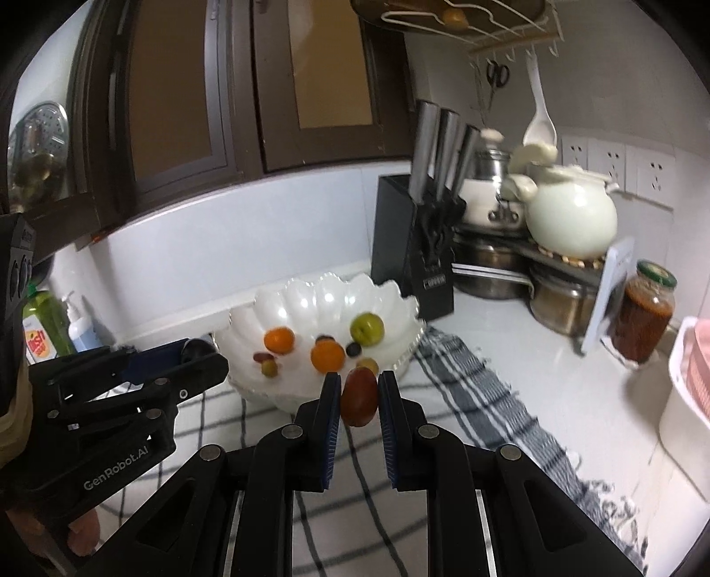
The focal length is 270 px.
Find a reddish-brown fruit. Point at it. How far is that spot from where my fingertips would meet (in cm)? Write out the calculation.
Where the fingertips would meet: at (361, 381), depth: about 12.9 cm
Reddish-brown fruit: at (359, 396), depth: about 11.3 cm
Forward = object depth - fingertip depth = 11.3 - 12.9 = -1.6 cm
Right of the fingertips: about -0.1 cm
Down from the fingertips: about 0.2 cm
Straight-line distance = sqrt(forward^2 + right^2 + down^2) = sqrt((-1.6)^2 + (-0.1)^2 + 0.2^2) = 1.6 cm
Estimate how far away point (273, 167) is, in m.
0.468
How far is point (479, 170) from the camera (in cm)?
41.5
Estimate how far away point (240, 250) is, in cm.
45.5
